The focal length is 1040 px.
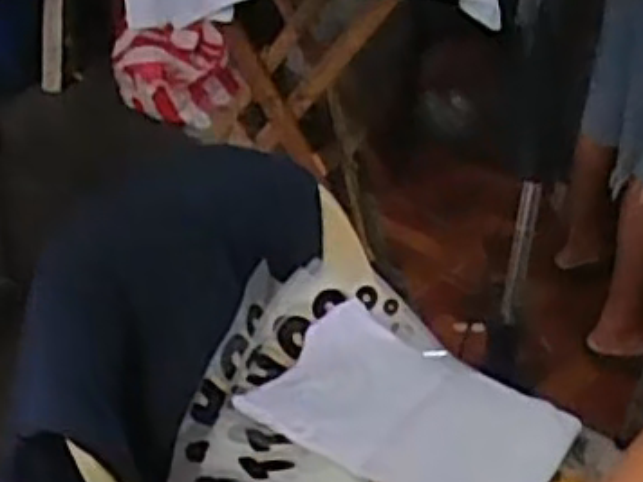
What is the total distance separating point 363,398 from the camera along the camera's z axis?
100.3 centimetres

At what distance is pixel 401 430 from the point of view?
977 millimetres

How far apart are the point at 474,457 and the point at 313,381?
173mm

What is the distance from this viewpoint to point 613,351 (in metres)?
2.175

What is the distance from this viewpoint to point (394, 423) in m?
0.985

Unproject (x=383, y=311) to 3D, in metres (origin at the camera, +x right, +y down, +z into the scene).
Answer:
(0.068, 0.077, 1.129)

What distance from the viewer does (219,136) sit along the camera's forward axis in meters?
2.599

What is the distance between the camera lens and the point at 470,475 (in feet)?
3.091

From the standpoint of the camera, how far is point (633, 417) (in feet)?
4.979

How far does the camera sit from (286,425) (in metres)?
0.944

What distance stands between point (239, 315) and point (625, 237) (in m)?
1.178

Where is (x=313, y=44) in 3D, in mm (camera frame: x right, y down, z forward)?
(-22, -529, 2851)

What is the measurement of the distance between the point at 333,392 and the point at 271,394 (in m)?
0.061

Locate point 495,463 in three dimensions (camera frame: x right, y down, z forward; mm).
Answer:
(162, 207, 961)

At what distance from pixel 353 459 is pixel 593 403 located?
1325 mm

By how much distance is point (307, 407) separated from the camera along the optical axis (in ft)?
3.168

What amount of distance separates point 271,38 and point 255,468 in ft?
6.169
